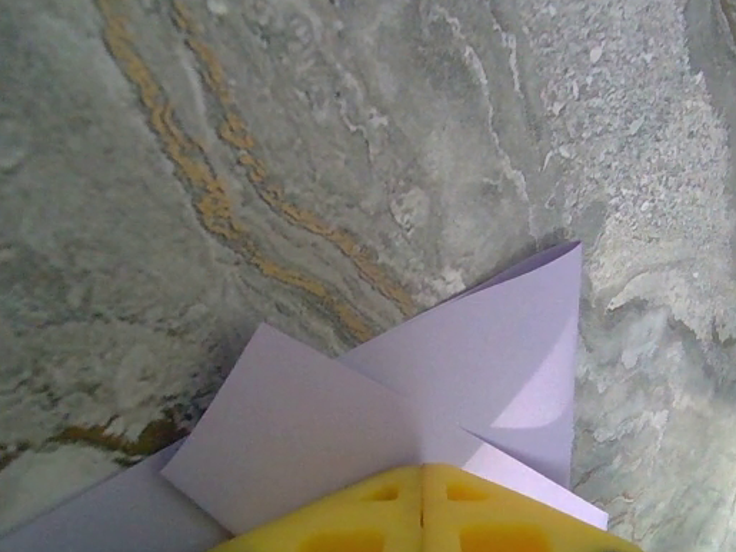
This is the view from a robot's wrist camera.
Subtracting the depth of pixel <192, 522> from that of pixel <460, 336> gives 23 mm.
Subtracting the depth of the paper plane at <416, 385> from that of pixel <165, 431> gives -23 mm.
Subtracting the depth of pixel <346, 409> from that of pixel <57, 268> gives -25 mm.
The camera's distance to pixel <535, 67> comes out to 86 mm.
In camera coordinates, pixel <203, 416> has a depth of 64 mm.
